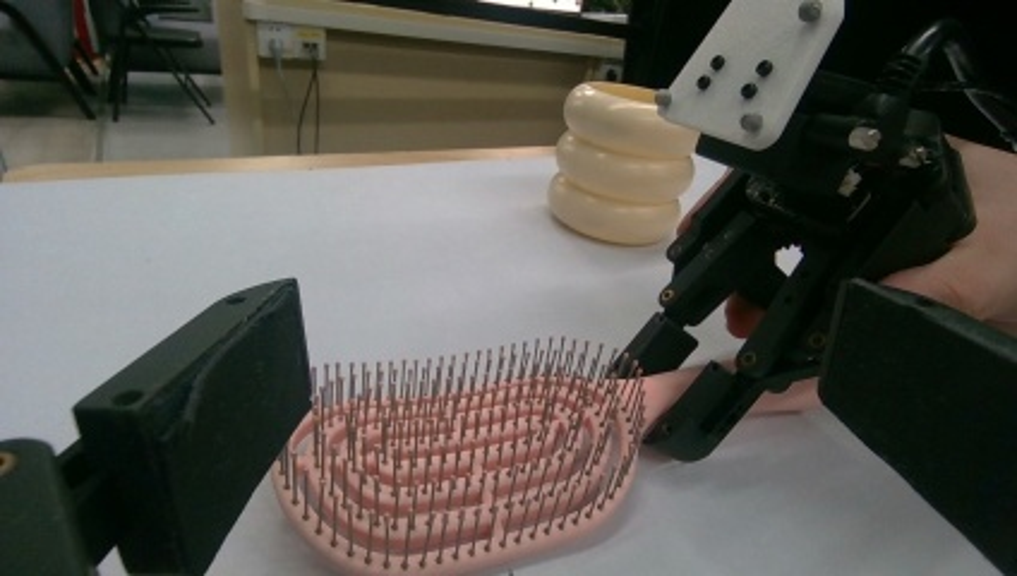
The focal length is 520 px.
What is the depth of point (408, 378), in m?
0.22
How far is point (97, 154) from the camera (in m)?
2.25
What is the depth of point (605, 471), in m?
0.18
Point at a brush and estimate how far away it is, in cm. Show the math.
Location: (454, 469)
Endpoints: (275, 484), (639, 441)
Span in pixels = sqrt((639 - 275)**2 + (484 - 441)**2) = 367 px
Real span ~ 11.9 cm
Depth = focal length * real span / span in pixels = 520 * 11.9 / 367 = 16.9 cm
